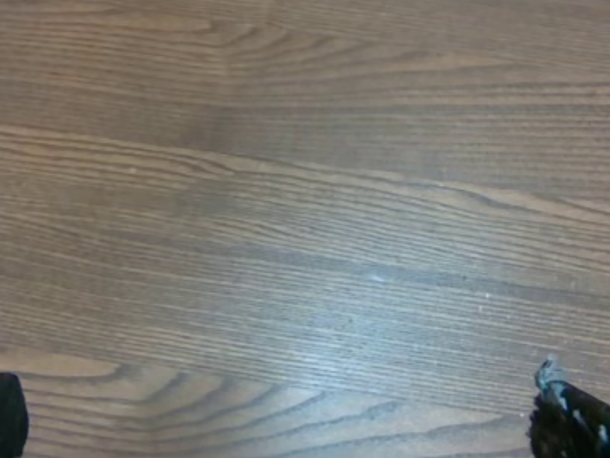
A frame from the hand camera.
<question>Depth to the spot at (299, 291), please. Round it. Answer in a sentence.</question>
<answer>The spot at (299, 291) has a depth from the camera of 36 centimeters.</answer>
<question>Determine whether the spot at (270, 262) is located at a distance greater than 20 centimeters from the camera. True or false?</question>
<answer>True</answer>
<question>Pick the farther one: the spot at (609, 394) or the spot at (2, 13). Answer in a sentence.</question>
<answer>Out of the spot at (609, 394) and the spot at (2, 13), the one further from the camera is the spot at (2, 13).</answer>
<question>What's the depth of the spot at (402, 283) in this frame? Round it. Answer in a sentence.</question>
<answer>The z-distance from the camera to the spot at (402, 283) is 37 centimeters.</answer>
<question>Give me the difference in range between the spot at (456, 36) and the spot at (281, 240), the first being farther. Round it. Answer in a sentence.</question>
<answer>Behind the spot at (281, 240), at a greater camera distance, sits the spot at (456, 36), by 7 centimeters.</answer>
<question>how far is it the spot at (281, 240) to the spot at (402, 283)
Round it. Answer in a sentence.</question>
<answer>The spot at (402, 283) lies at a distance from the spot at (281, 240) of about 9 centimeters.</answer>
